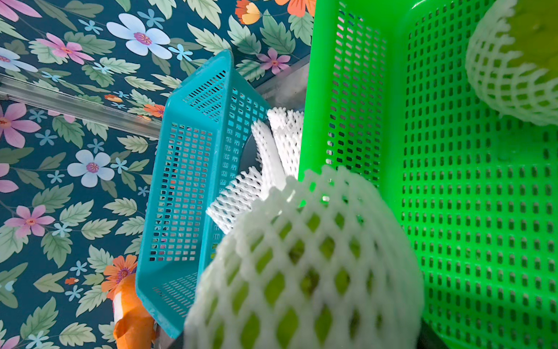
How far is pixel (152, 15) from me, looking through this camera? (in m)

Close to 0.368 m.

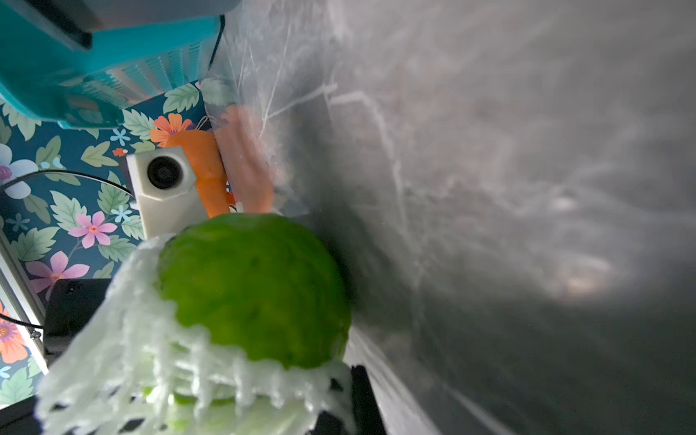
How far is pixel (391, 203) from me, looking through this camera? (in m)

Close to 0.073 m.

